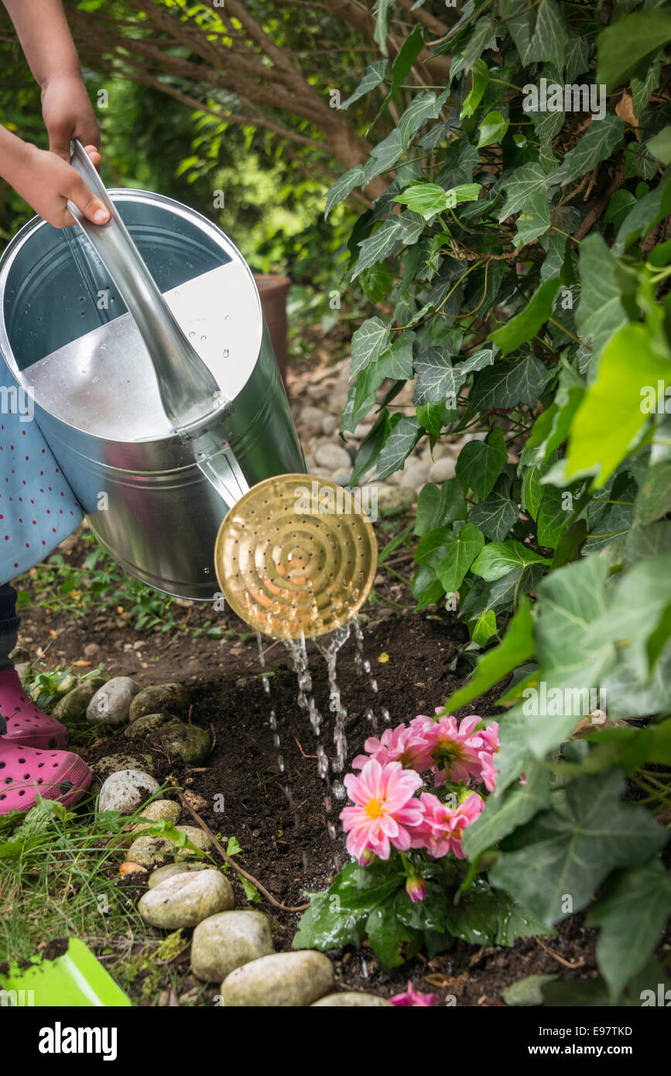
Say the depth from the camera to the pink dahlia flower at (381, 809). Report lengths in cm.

101.0 centimeters or so.

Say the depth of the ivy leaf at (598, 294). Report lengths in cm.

88.6 centimeters or so.

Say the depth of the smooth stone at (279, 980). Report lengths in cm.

99.1 centimeters or so.

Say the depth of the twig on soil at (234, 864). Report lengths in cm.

117.8 centimeters or so.

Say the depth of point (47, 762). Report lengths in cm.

129.2 centimeters or so.

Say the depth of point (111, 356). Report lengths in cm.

136.8 centimeters or so.

